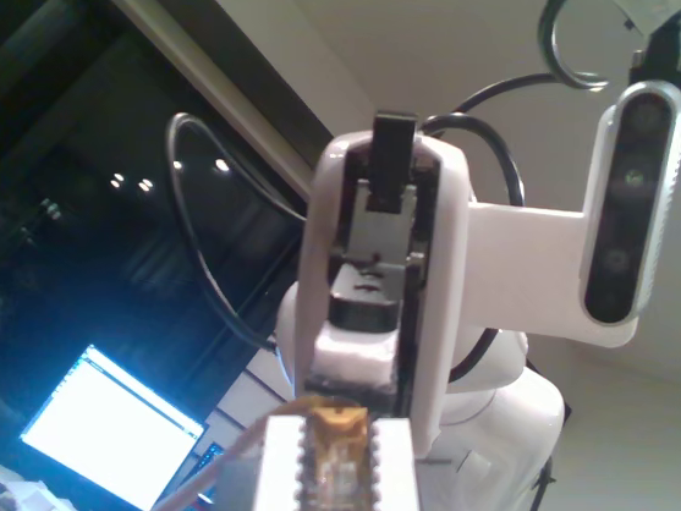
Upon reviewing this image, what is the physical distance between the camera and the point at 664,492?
277.7cm

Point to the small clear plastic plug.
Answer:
(335, 440)

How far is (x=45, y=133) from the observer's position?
2.31 m

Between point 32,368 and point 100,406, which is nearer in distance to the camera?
point 100,406

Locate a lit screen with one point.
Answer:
(110, 428)

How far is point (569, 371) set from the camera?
3.33 m

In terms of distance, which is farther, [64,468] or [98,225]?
[98,225]

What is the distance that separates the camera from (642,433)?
297.9 cm

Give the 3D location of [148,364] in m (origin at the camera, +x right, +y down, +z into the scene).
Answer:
(-0.625, 0.357, 2.447)

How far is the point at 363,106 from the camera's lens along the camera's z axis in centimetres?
266.5

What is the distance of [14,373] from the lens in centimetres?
219.5

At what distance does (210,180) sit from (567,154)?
1.22 meters

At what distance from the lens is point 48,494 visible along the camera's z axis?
1.82m

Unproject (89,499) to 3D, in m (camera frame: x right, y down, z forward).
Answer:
(-0.679, 0.662, 2.044)

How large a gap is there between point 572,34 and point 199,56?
1190 mm

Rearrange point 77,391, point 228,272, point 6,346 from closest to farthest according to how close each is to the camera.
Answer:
1. point 77,391
2. point 6,346
3. point 228,272

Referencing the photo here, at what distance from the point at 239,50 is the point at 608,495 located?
2.12 meters

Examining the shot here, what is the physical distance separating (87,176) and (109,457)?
89.5 centimetres

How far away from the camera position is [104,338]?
238.4cm
